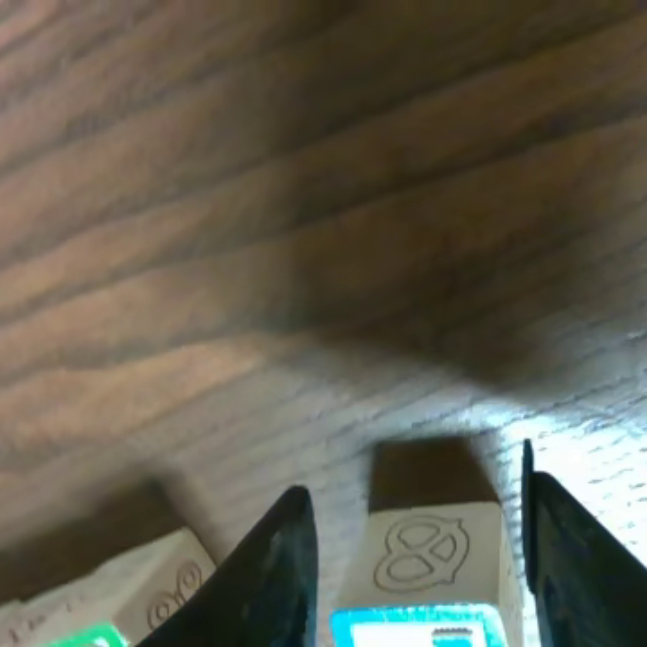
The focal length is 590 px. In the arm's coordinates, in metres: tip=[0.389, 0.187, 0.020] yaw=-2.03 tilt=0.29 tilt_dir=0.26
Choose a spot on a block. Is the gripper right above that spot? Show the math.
Block: pixel (430, 593)
Spot straight below the gripper: (432, 458)
Gap right in the picture: about 0.005 m
Gap up in the picture: about -0.012 m
Picture right, in the arm's axes = (cos(yaw), sin(yaw)) = (cos(-2.03), sin(-2.03)) = (-0.443, -0.896)
Picture up, in the arm's axes = (-sin(yaw), cos(yaw)) = (0.896, -0.443)
Move = gap right * picture right + gap up * picture up = 0.005 * (-0.443, -0.896) + (-0.012) * (0.896, -0.443) = (-0.013, 0.001) m
Goal = tip + move = (0.389, 0.187) + (-0.013, 0.001) = (0.376, 0.188) m
Distance to move = sqrt((-0.013)^2 + 0.001^2) = 0.013 m
Lined up (within 0.02 m)? 0.013 < 0.02, so yes
